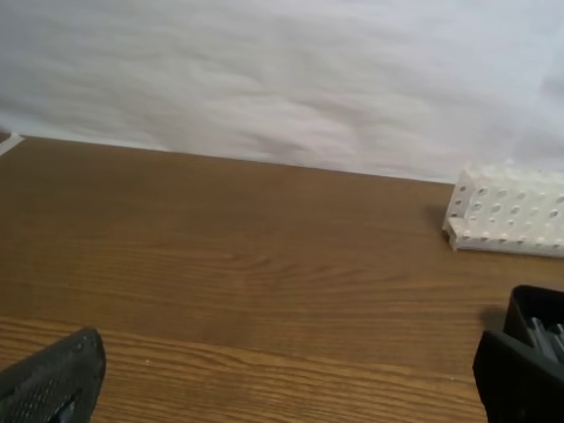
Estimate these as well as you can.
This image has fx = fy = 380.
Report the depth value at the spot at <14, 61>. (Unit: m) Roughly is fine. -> About 0.62 m.
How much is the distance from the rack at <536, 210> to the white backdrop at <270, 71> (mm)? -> It comes to 401 mm.
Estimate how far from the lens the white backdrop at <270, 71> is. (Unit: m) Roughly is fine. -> 0.57 m from the camera.
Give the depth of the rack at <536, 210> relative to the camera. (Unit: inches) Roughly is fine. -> 17 in from the camera.
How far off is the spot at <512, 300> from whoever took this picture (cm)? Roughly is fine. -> That's 33 cm.
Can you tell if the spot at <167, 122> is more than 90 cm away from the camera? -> No.
